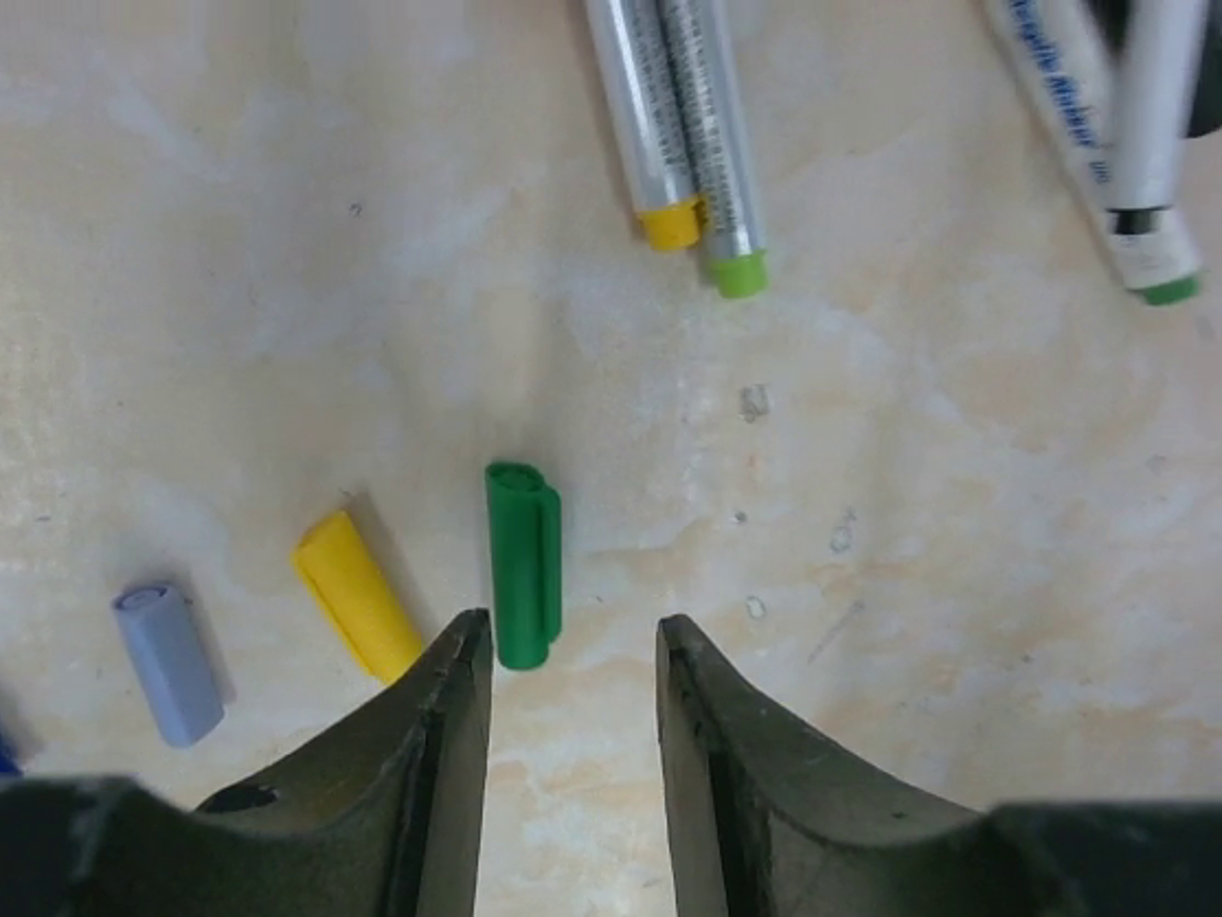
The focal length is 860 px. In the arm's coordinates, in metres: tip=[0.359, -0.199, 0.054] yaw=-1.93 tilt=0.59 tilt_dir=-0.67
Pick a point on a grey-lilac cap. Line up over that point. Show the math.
Grey-lilac cap: pixel (167, 659)
Spot straight below the gripper: (557, 591)
Error right in the image ~ -0.075 m
Error up in the image ~ -0.009 m
Image right, in the arm's axes = (cos(yaw), sin(yaw)) = (cos(-1.93), sin(-1.93)) = (-0.352, -0.936)
Image up, in the arm's axes = (-sin(yaw), cos(yaw)) = (0.936, -0.352)
Move = error right * image right + error up * image up = -0.075 * (-0.352, -0.936) + (-0.009) * (0.936, -0.352) = (0.018, 0.073) m
Goal = tip + move = (0.359, -0.199) + (0.018, 0.073) = (0.377, -0.126) m
Distance to move = sqrt(0.018**2 + 0.073**2) = 0.075 m
Lined up before the move (within 0.02 m)? 0.075 >= 0.02, so no
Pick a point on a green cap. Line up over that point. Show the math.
Green cap: pixel (521, 564)
Spot straight below the gripper: (557, 591)
Error right in the image ~ -0.007 m
Error up in the image ~ 0.006 m
Image right, in the arm's axes = (cos(yaw), sin(yaw)) = (cos(-1.93), sin(-1.93)) = (-0.352, -0.936)
Image up, in the arm's axes = (-sin(yaw), cos(yaw)) = (0.936, -0.352)
Move = error right * image right + error up * image up = -0.007 * (-0.352, -0.936) + 0.006 * (0.936, -0.352) = (0.008, 0.004) m
Goal = tip + move = (0.359, -0.199) + (0.008, 0.004) = (0.367, -0.195) m
Distance to move = sqrt(0.008**2 + 0.004**2) = 0.009 m
Lined up before the move (within 0.02 m)? 0.009 < 0.02, so yes
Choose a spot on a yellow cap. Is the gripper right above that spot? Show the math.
Yellow cap: pixel (358, 593)
Spot straight below the gripper: (557, 591)
Error right in the image ~ -0.038 m
Error up in the image ~ 0.003 m
Image right, in the arm's axes = (cos(yaw), sin(yaw)) = (cos(-1.93), sin(-1.93)) = (-0.352, -0.936)
Image up, in the arm's axes = (-sin(yaw), cos(yaw)) = (0.936, -0.352)
Move = error right * image right + error up * image up = -0.038 * (-0.352, -0.936) + 0.003 * (0.936, -0.352) = (0.016, 0.035) m
Goal = tip + move = (0.359, -0.199) + (0.016, 0.035) = (0.375, -0.164) m
Distance to move = sqrt(0.016**2 + 0.035**2) = 0.038 m
Lined up (within 0.02 m)? 0.038 >= 0.02, so no
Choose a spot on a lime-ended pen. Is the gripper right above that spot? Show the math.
Lime-ended pen: pixel (707, 134)
Spot straight below the gripper: (557, 591)
Error right in the image ~ 0.026 m
Error up in the image ~ 0.082 m
Image right, in the arm's axes = (cos(yaw), sin(yaw)) = (cos(-1.93), sin(-1.93)) = (-0.352, -0.936)
Image up, in the arm's axes = (-sin(yaw), cos(yaw)) = (0.936, -0.352)
Move = error right * image right + error up * image up = 0.026 * (-0.352, -0.936) + 0.082 * (0.936, -0.352) = (0.068, -0.053) m
Goal = tip + move = (0.359, -0.199) + (0.068, -0.053) = (0.427, -0.252) m
Distance to move = sqrt(0.068**2 + (-0.053)**2) = 0.086 m
Lined up (within 0.02 m)? 0.086 >= 0.02, so no
